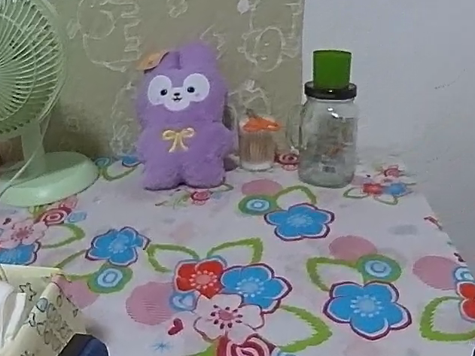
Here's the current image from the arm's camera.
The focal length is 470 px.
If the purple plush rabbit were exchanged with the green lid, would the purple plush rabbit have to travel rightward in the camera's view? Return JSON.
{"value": "yes"}

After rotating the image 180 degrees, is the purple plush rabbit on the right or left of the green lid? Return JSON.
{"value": "right"}

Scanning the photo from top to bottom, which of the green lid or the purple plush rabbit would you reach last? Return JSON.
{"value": "the purple plush rabbit"}

